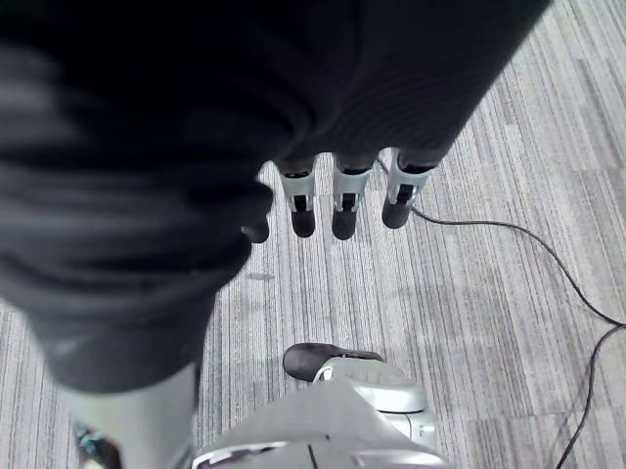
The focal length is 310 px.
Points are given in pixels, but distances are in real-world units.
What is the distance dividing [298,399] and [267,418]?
0.121ft

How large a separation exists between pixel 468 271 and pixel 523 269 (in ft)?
0.37

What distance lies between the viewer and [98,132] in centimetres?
4.8

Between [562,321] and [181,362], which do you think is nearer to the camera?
[181,362]

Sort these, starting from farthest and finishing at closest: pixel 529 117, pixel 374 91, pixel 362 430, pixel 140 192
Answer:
1. pixel 529 117
2. pixel 362 430
3. pixel 374 91
4. pixel 140 192

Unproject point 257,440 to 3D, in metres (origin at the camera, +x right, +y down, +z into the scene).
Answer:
(-0.028, 0.130, 0.212)

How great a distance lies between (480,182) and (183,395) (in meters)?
0.77

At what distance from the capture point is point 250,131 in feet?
0.20

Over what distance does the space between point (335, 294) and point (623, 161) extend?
2.364 feet

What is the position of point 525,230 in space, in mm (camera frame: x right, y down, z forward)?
(480, -42, 654)

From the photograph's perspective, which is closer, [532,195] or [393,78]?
[393,78]

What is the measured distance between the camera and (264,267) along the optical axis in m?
0.64

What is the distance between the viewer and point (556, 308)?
23.99 inches

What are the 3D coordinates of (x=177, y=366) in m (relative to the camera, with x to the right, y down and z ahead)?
(-0.029, 0.029, 0.075)

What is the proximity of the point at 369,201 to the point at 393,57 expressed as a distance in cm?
62.9

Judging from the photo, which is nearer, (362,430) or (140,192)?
(140,192)

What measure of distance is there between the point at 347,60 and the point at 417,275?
622 mm

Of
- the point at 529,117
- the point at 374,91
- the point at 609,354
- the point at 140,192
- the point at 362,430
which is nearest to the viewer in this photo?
the point at 140,192

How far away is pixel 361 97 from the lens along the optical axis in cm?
7.6

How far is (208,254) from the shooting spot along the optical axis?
69mm

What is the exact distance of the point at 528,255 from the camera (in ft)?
2.08

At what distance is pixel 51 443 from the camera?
1.918ft

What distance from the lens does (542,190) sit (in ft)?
2.22
